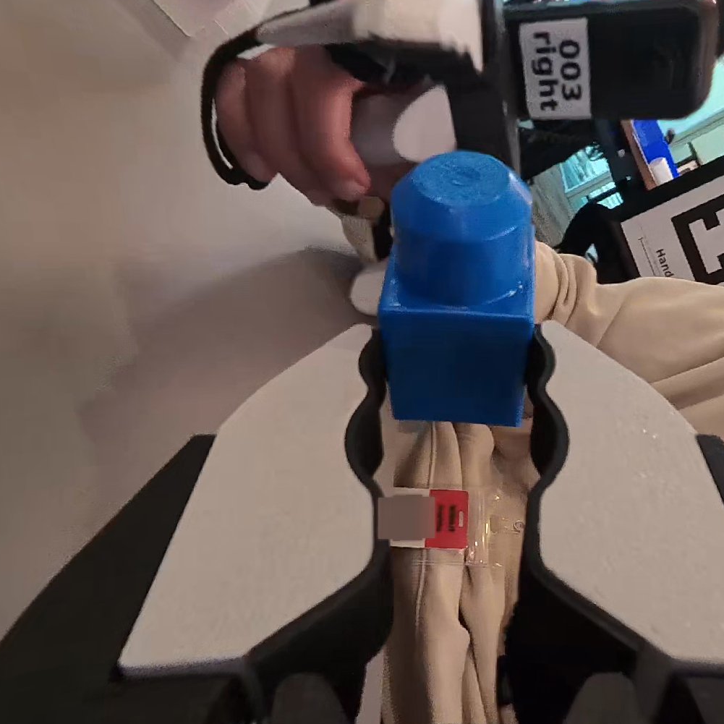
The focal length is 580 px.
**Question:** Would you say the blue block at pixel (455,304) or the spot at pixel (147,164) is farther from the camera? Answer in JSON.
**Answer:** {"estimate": "spot at pixel (147,164)"}

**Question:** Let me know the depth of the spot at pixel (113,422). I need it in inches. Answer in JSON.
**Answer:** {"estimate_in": 10.6}

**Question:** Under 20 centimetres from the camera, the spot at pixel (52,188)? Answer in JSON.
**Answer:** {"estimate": false}

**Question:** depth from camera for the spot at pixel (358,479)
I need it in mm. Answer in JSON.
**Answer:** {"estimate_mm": 85}

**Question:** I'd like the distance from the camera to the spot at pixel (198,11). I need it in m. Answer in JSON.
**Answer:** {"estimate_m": 0.408}

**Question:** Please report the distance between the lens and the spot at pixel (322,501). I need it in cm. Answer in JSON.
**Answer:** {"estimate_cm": 8.2}

